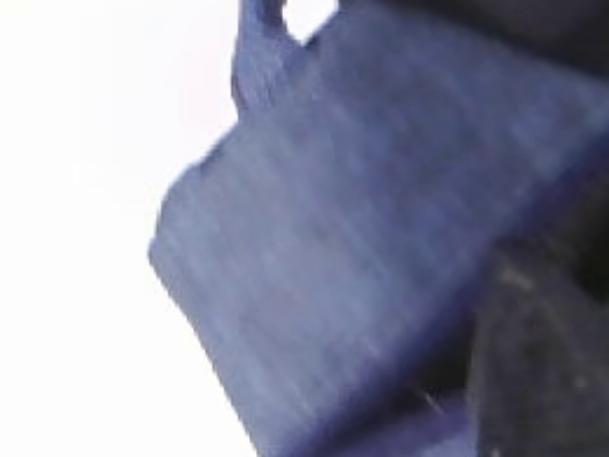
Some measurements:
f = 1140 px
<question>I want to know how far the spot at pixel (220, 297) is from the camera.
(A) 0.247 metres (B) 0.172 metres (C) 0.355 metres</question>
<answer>A</answer>
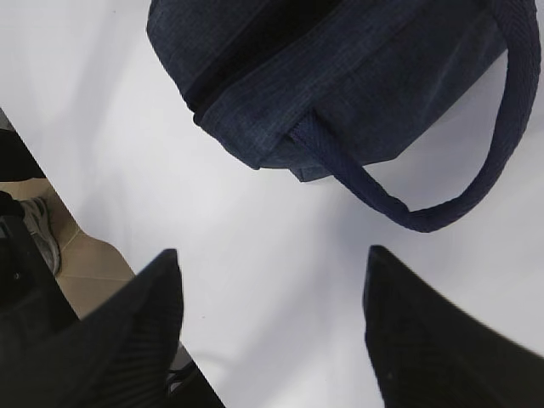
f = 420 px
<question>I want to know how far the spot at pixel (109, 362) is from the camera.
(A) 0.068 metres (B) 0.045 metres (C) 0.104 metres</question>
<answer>A</answer>
